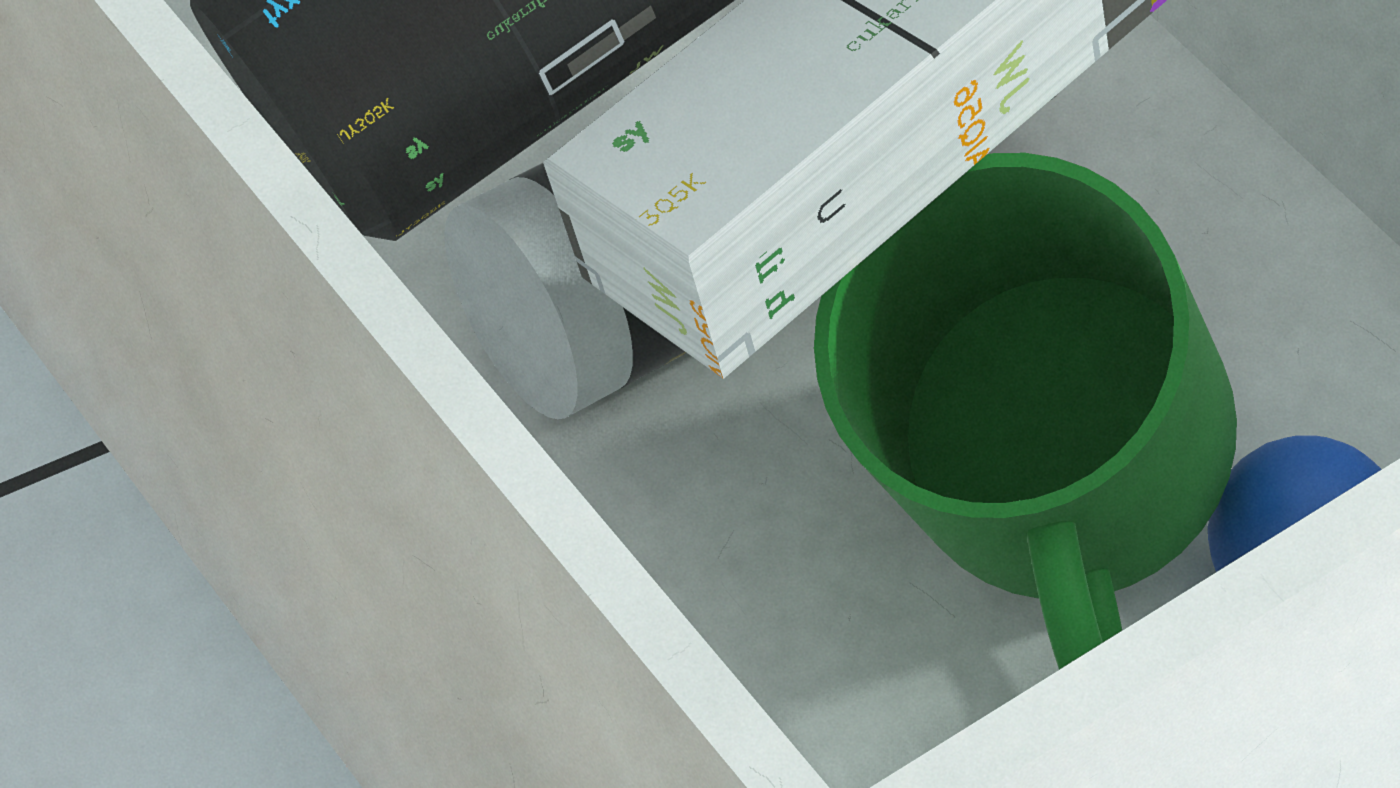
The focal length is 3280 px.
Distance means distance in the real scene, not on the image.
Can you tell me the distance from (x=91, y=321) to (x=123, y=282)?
0.039 meters

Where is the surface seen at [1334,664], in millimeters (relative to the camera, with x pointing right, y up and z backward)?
(111, -47, -571)

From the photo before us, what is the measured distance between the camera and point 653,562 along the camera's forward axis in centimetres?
73.4

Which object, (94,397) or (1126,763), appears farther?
(94,397)

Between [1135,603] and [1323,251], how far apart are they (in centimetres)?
11.8

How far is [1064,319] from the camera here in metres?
0.733

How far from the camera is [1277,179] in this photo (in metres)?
0.813

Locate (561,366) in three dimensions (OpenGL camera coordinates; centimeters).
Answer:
(-3.1, 0.6, -73.0)

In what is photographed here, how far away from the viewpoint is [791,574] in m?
0.734

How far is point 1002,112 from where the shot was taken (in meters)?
0.661

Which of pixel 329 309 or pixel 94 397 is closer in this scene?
pixel 329 309

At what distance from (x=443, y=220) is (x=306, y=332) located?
0.208 metres

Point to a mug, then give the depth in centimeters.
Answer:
(1034, 387), 73.0 centimeters

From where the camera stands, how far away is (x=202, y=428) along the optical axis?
0.674 m

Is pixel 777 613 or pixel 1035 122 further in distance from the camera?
pixel 1035 122

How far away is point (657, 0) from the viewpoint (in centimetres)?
64.7

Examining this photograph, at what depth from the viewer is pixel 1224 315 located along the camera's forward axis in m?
0.785

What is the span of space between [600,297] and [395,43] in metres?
0.111
